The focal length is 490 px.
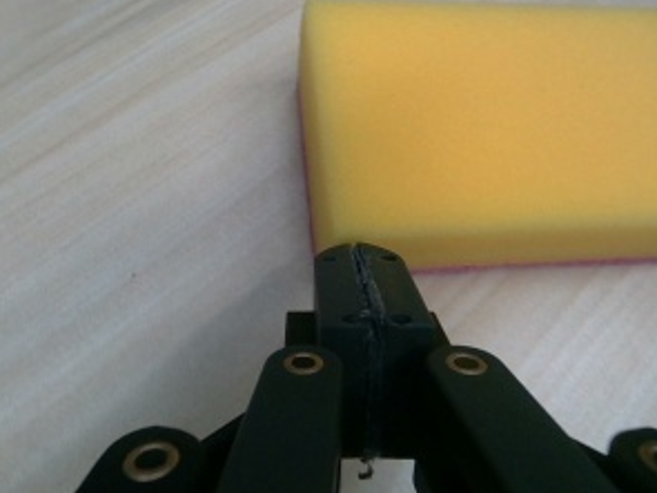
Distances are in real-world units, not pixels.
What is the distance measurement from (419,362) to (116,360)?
0.079 meters

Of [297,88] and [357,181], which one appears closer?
[357,181]

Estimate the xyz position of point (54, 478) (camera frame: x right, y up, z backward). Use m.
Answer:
(-0.062, -0.052, -0.105)

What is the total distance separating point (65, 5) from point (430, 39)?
11.8 cm

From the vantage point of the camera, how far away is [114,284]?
0.406 ft

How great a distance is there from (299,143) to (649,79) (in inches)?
3.99

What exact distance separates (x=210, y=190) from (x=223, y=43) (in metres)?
0.055

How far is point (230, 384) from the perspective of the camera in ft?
0.388

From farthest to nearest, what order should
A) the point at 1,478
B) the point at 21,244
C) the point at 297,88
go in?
the point at 297,88
the point at 21,244
the point at 1,478

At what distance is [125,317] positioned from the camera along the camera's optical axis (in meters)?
0.121

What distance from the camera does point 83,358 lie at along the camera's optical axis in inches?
4.56

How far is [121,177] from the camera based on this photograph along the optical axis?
135 millimetres

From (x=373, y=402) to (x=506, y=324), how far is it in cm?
7.0

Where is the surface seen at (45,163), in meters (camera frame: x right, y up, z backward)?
(-0.080, 0.023, -0.134)

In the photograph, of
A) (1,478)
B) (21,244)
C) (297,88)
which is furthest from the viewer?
(297,88)

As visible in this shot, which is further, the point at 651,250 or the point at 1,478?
the point at 651,250

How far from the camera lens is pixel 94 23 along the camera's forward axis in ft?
0.506

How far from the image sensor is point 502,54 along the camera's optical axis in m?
0.136

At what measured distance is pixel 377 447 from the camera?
7.9 cm

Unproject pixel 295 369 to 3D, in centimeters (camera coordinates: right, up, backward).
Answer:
(-0.5, -1.8, -7.0)

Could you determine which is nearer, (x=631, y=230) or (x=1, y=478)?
(x=1, y=478)

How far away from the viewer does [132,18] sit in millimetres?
157

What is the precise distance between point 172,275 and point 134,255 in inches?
0.46
